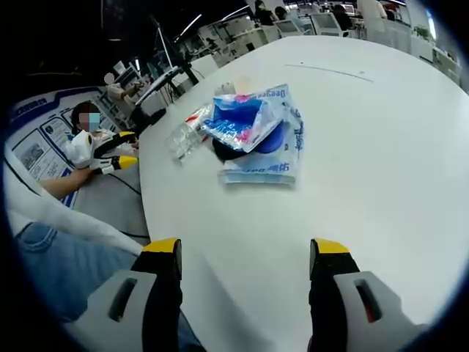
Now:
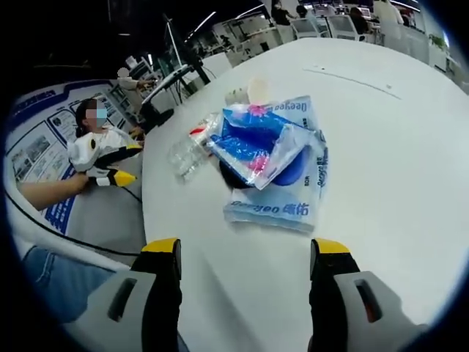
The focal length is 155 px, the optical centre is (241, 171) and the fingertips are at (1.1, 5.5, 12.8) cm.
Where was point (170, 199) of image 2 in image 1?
[168, 180]
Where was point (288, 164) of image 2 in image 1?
[269, 133]
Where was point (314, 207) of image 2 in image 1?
[293, 165]
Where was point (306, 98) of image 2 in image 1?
[284, 86]
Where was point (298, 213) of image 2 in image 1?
[281, 170]
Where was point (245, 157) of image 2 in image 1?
[233, 132]
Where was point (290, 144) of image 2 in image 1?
[269, 116]
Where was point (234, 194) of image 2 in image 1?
[226, 164]
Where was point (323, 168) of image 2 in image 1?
[300, 136]
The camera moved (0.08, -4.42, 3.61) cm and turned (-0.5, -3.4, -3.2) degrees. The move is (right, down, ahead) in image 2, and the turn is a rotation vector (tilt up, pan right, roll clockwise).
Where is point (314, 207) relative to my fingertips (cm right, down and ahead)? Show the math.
Same point in image 1: (293, 165)
Lens distortion: too large to triangulate
Depth by eye ~ 14.8 cm
Right of the camera ~ 7.6 cm
Down from the camera ~ 3.7 cm
From the fingertips = (right, down, depth) - fingertips = (7.6, 3.7, 14.8) - (1.1, 5.5, 12.8) = (6.5, -1.8, 2.0) cm
Would closing now pinch that exact spot? no
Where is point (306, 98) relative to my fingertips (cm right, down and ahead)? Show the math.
Same point in image 1: (284, 86)
Lens distortion: too large to triangulate
Depth by eye ~ 23.4 cm
Right of the camera ~ 11.4 cm
Down from the camera ~ -12.9 cm
From the fingertips = (right, down, depth) - fingertips = (11.4, -12.9, 23.4) - (1.1, 5.5, 12.8) = (10.3, -18.4, 10.6) cm
Would closing now pinch that exact spot? no
